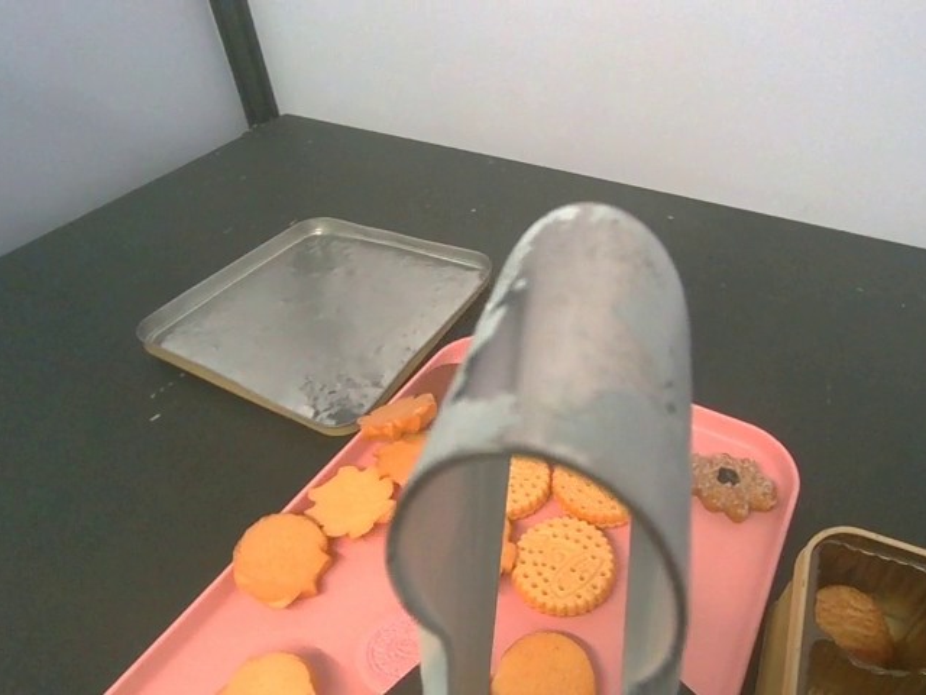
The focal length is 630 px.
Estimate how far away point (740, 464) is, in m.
0.324
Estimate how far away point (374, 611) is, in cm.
27.8
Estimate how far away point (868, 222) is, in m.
0.528
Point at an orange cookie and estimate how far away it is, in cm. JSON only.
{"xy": [281, 556], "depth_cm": 28.2}
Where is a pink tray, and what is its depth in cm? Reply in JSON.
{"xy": [349, 629], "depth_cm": 27.2}
